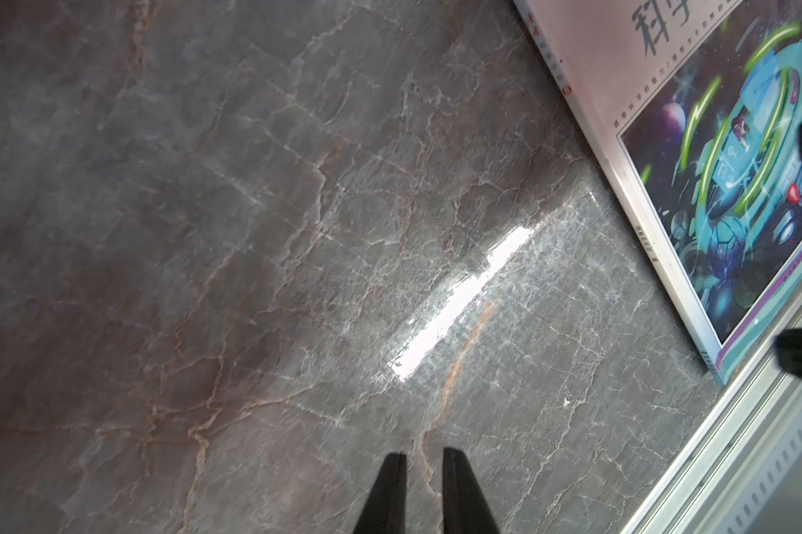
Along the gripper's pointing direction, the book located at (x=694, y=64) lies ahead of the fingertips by 15cm.
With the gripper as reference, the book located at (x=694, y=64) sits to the right.
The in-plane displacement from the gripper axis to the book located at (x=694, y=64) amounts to 14cm to the right and 10cm up.
